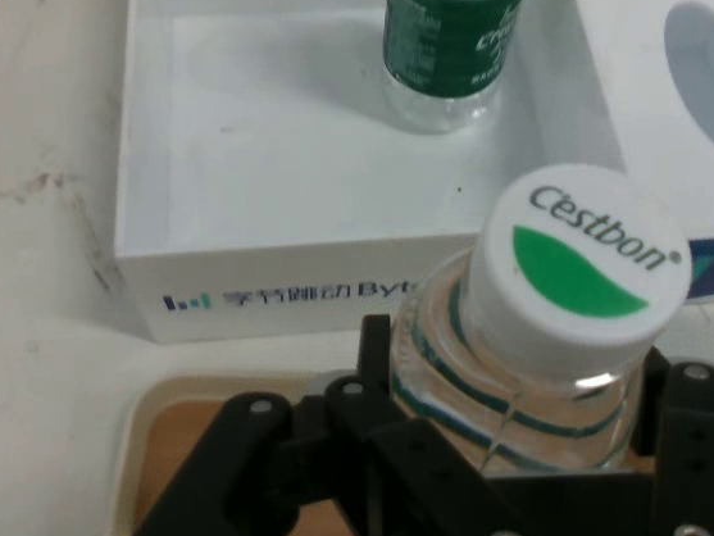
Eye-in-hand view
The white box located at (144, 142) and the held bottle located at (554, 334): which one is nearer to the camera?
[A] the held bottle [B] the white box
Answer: [A] the held bottle
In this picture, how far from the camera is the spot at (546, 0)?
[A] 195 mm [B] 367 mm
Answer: [B] 367 mm
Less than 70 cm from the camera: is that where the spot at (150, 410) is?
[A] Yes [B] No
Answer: [A] Yes
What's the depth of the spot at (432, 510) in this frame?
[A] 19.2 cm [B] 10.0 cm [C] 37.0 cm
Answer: [B] 10.0 cm
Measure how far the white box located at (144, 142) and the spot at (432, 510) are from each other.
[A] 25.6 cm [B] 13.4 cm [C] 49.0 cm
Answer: [A] 25.6 cm
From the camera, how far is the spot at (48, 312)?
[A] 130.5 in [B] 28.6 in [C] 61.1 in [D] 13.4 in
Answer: [D] 13.4 in
